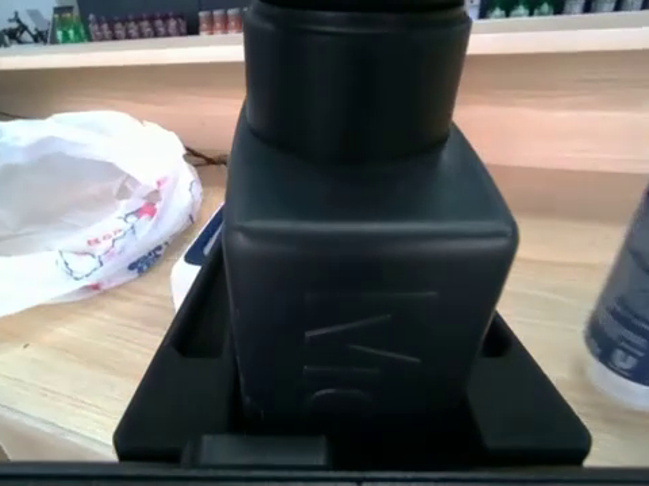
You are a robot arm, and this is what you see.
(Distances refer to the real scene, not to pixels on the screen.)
Distance (the point at (104, 377), the point at (252, 172)) - 12.8 inches.
the point at (252, 172) distance from viewpoint - 2.4 inches.
camera depth of the point at (533, 319) - 14.2 inches.
distance the point at (546, 227) to the point at (348, 158) - 18.2 inches.
the point at (348, 158) distance from lens - 2.5 inches.
extra depth of the point at (546, 227) over the point at (104, 377) - 5.6 inches.
the point at (31, 355) depth from viewpoint - 13.5 inches.
the point at (637, 365) camera range - 10.0 inches.
